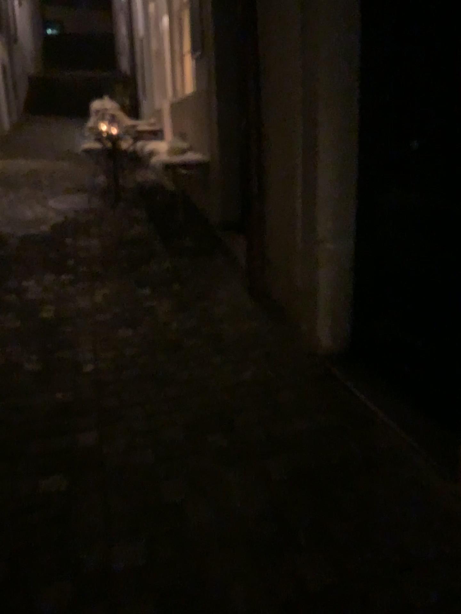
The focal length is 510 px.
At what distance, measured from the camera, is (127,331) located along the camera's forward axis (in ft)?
9.18

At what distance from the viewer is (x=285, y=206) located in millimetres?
2748

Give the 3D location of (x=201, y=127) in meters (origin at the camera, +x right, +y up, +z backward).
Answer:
(-0.25, 1.56, -4.62)

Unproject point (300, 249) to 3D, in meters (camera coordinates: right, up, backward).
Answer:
(0.34, 0.24, -2.45)

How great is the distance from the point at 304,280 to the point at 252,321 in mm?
495

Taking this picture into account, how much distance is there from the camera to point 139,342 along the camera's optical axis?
8.80 feet

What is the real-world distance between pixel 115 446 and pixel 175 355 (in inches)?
27.8

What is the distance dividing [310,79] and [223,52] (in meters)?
0.97

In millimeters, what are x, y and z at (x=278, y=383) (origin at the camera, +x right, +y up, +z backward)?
(218, -372, -2293)

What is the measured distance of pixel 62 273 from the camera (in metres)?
3.63

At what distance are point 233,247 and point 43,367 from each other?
1877 millimetres

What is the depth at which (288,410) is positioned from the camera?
211 centimetres

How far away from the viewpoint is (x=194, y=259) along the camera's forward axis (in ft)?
12.5

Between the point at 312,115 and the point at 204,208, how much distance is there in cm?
267

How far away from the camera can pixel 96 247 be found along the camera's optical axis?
4.16 metres

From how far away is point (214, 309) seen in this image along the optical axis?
119 inches

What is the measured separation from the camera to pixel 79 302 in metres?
3.15

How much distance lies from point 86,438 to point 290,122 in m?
1.77
